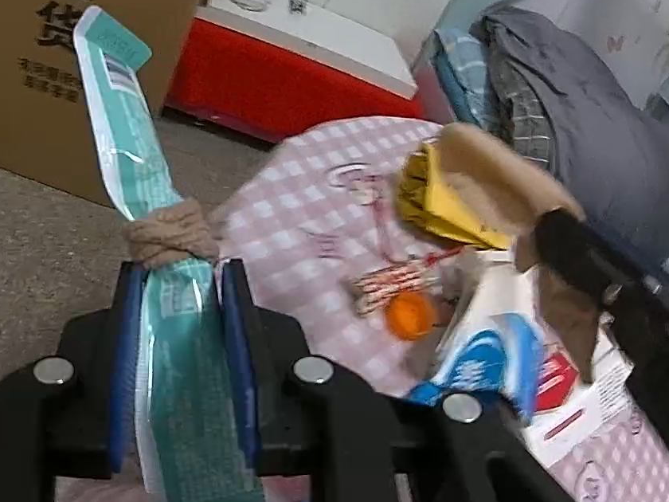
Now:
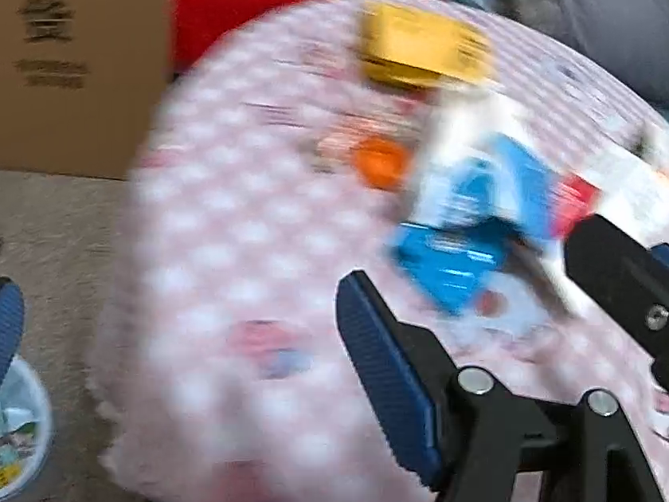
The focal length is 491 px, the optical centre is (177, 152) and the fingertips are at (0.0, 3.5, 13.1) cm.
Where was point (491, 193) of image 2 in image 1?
[501, 370]
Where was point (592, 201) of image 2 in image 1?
[571, 380]
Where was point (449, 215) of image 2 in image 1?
[460, 380]
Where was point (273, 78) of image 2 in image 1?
[323, 202]
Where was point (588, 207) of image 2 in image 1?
[567, 386]
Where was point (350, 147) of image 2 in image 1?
[384, 293]
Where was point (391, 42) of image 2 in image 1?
[437, 194]
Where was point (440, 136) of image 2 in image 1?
[469, 307]
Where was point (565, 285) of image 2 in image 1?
[535, 451]
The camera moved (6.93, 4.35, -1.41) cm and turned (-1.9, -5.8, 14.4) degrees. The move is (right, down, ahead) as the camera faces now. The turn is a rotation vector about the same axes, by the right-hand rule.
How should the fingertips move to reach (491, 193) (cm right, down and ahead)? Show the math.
Same point in image 1: (501, 370)
Lens distortion: too large to triangulate
Estimated depth ≈ 20.3 cm
Right of the camera ≈ 15.3 cm
Down from the camera ≈ 2.0 cm
From the fingertips = (right, down, depth) − fingertips = (15.3, 2.0, 20.3) − (0.0, 3.5, 13.1) = (15.3, -1.5, 7.2) cm
Between the fingers? no
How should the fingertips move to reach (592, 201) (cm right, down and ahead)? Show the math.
Same point in image 1: (571, 380)
Lens distortion: too large to triangulate
Estimated depth ≈ 20.7 cm
Right of the camera ≈ 24.1 cm
Down from the camera ≈ 2.8 cm
From the fingertips = (right, down, depth) − fingertips = (24.1, 2.8, 20.7) − (0.0, 3.5, 13.1) = (24.1, -0.7, 7.6) cm
Between the fingers? no
